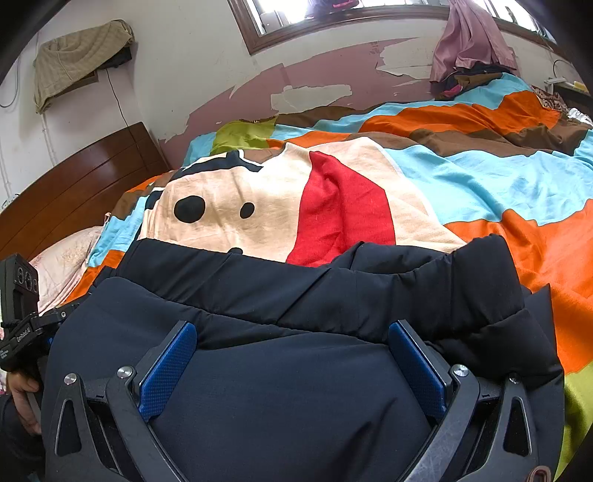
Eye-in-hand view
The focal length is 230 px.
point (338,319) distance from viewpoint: 0.13 m
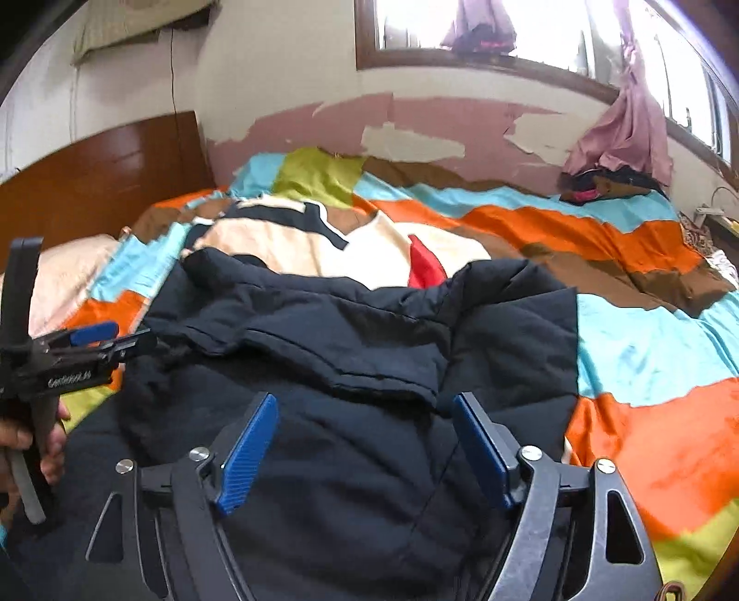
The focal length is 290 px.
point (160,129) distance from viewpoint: 0.82 m
